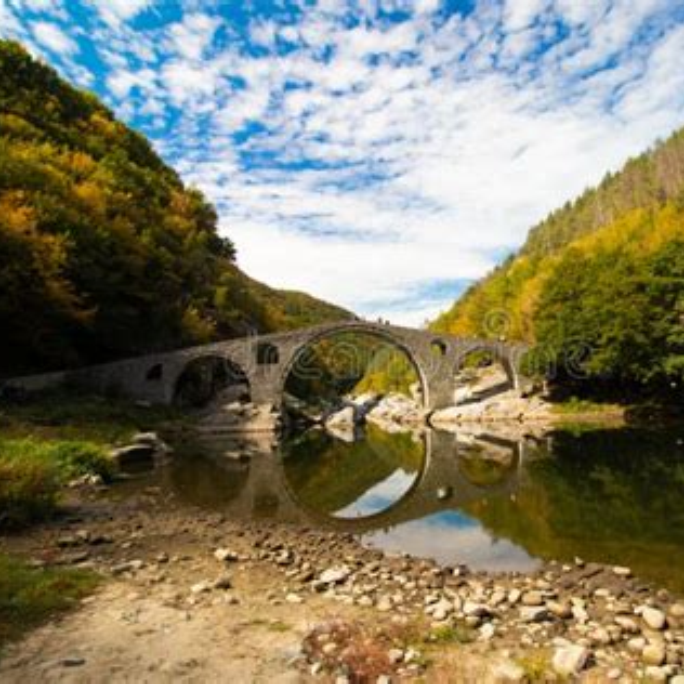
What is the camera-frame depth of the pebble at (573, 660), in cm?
390.0
